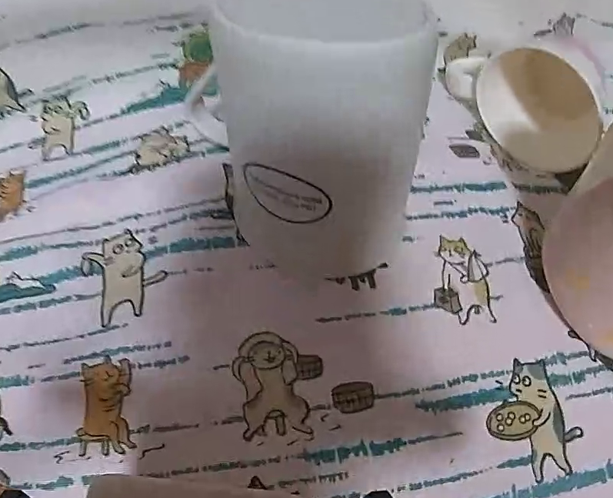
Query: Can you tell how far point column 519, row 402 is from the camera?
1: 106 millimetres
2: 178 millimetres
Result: 2
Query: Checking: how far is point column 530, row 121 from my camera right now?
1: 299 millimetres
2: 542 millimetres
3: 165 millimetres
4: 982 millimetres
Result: 1
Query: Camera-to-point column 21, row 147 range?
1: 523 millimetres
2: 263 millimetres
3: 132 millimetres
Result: 2
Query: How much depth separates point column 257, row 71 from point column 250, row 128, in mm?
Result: 23 millimetres
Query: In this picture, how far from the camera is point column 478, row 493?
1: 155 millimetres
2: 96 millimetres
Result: 1
